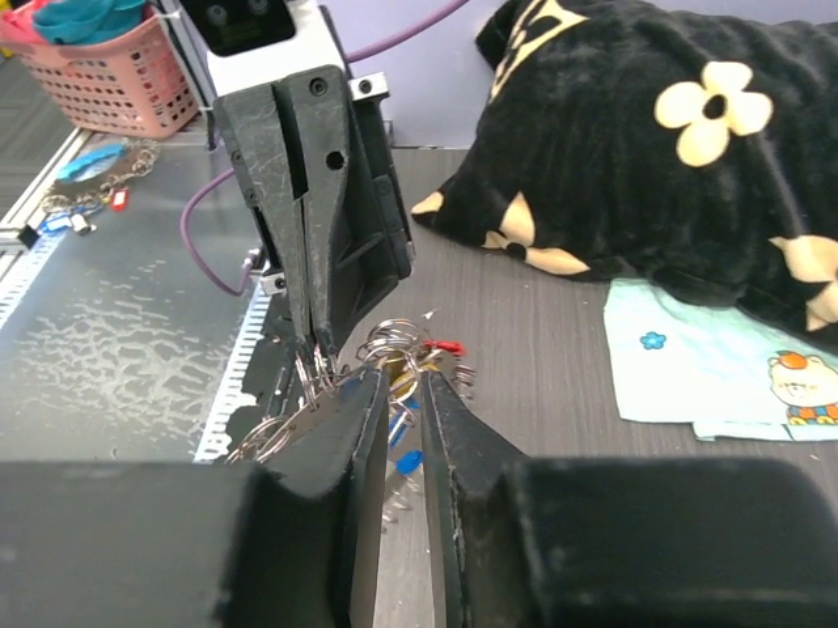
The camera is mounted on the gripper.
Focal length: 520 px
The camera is 511 mm above the work surface.
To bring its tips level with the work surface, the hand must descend 379 mm.
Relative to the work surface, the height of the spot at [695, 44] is 227 mm.
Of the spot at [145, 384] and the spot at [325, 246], the spot at [145, 384] is lower.
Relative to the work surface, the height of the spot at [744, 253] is 100 mm.
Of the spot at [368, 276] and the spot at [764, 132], the spot at [368, 276] is higher.
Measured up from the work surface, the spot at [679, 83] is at 210 mm.
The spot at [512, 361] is 0 mm above the work surface.
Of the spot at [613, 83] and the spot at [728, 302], the spot at [728, 302] is lower.
